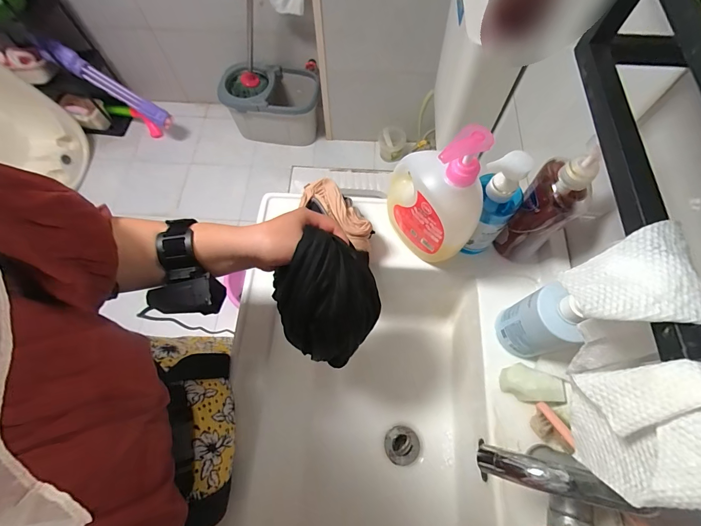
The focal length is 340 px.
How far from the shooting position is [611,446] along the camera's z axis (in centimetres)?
24.1

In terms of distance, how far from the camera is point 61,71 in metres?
1.368

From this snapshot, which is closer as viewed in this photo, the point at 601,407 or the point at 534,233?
the point at 601,407

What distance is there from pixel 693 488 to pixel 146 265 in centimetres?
44.5

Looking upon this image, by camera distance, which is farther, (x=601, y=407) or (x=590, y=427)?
(x=590, y=427)

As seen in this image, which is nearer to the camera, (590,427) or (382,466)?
(590,427)

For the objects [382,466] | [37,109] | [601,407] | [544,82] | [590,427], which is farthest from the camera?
[37,109]

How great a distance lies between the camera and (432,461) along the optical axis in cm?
57.2

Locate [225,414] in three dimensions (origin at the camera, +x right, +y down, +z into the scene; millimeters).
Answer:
(-155, 188, 423)

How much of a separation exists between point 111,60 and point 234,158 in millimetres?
673

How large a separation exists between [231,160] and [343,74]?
2.123ft

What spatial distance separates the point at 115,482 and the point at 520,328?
17.27 inches

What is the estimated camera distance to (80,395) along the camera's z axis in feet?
0.719

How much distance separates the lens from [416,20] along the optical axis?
1.225 meters

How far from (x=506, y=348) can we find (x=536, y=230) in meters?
0.171

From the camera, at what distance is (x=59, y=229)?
270 mm

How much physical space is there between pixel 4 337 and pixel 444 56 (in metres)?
1.066

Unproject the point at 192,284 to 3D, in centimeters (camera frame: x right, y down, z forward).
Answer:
(-16.1, 2.2, 35.0)

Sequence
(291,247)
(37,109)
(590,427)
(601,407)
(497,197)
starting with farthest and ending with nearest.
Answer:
(37,109) > (497,197) > (291,247) > (590,427) > (601,407)

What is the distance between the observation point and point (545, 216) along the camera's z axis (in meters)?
0.443

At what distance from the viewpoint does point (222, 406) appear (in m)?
0.424

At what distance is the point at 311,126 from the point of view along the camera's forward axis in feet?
5.173

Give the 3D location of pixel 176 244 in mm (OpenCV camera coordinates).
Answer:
(-178, -19, 350)
